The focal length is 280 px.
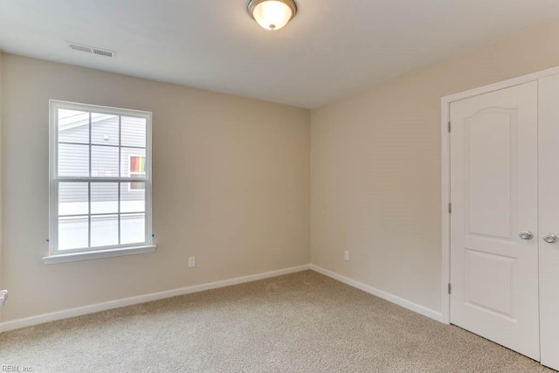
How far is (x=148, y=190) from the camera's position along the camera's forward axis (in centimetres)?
316

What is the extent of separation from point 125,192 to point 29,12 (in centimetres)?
168

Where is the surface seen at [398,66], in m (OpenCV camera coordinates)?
(1.18, -1.18, 2.79)

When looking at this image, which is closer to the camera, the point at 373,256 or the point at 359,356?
the point at 359,356

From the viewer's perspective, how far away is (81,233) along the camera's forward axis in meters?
2.83

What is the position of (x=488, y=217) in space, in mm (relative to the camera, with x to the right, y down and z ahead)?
(1752, 263, 2365)

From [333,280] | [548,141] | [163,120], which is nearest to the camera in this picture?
[548,141]

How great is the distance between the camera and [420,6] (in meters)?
1.85

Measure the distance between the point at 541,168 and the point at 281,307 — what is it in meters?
2.55

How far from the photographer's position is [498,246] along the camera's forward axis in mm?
2307

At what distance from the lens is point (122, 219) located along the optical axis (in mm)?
3033

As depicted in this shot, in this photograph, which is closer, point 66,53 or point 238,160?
point 66,53

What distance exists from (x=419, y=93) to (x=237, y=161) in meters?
2.24

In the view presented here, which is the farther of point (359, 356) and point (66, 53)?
point (66, 53)

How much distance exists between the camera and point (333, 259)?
13.0 ft

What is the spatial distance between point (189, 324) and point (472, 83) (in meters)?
3.34

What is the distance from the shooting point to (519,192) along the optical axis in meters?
2.18

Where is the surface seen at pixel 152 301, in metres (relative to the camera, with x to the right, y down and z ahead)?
(-1.41, 1.28, 3.13)

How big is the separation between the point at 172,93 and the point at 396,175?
2.70 metres

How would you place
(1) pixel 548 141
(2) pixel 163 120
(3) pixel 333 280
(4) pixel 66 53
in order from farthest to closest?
(3) pixel 333 280 → (2) pixel 163 120 → (4) pixel 66 53 → (1) pixel 548 141

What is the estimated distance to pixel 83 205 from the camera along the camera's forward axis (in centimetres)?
283

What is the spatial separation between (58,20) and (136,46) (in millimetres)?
530

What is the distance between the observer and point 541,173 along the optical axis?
205 centimetres
